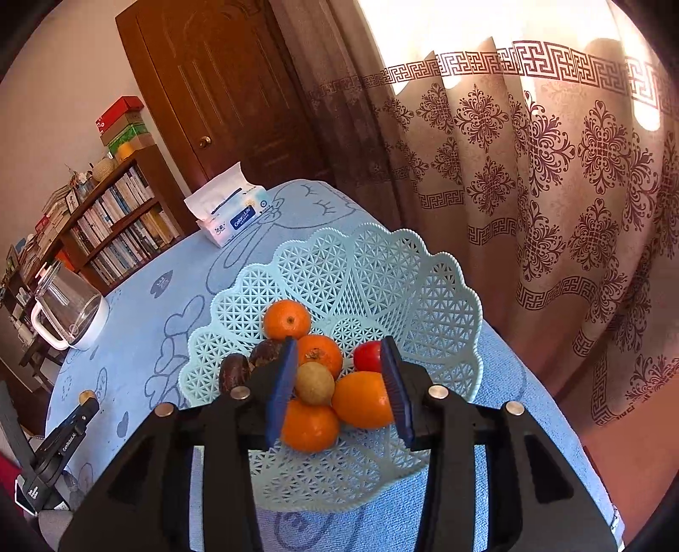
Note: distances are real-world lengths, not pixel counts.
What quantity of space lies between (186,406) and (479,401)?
0.254 meters

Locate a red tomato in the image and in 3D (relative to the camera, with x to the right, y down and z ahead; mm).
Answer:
(367,356), at (20, 51, 165)

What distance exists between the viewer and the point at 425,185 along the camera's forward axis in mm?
715

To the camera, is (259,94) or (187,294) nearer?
(187,294)

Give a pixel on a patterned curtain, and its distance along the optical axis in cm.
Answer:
(551, 191), 24.7 cm

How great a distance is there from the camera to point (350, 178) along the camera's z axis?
40.17 inches

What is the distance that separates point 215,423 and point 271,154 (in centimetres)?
141.2

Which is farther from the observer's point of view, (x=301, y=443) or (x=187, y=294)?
(x=187, y=294)

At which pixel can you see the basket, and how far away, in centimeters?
[425, 305], 18.1 centimeters

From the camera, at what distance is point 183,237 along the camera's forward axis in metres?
1.136

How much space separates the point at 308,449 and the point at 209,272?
315 millimetres

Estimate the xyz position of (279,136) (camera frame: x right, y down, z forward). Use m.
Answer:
(-0.299, -0.741, 1.200)

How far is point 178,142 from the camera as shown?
3.500 ft

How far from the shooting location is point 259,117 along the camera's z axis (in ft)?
3.672

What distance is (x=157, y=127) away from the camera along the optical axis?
3.194 ft

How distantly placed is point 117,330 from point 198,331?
1.096ft

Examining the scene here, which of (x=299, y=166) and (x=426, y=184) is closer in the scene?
(x=426, y=184)

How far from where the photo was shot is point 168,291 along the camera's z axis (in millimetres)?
377

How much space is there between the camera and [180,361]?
0.817ft

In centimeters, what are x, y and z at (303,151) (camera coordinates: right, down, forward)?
(-18.0, -67.5, 127.2)
